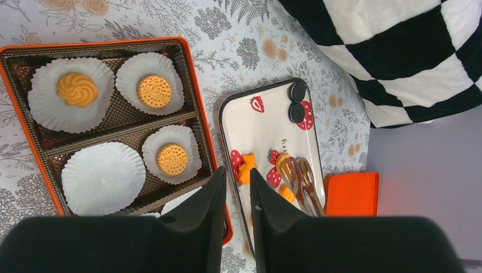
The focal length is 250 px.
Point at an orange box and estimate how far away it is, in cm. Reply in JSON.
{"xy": [352, 187], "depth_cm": 74.5}
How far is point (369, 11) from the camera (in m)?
0.418
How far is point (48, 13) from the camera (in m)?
0.285
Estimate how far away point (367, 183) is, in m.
0.804
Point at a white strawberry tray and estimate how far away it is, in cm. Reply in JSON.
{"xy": [260, 132], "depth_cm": 50.3}
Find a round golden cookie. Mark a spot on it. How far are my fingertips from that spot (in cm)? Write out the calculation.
Where the fingertips would meet: pixel (238, 169), depth: about 14.9 cm
Round golden cookie: pixel (154, 91), depth: about 34.9 cm
Ahead = object depth - fingertip depth = 34.9 - 14.9 = 20.0 cm
Right of the fingertips: about -12.3 cm
Down from the fingertips: about -8.7 cm
Distance = sqrt(ahead^2 + right^2 + down^2) = sqrt(20.0^2 + (-12.3)^2 + (-8.7)^2) = 25.0 cm
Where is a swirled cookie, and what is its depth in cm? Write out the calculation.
Position in the image: (77, 91)
Edges: (65, 100), (89, 77)
Size in the image = sqrt((89 - 65)^2 + (100 - 77)^2) = 33 px
Physical size: about 3.8 cm
Depth = focal length * physical size / size in the image = 250 * 3.8 / 33 = 28.8 cm
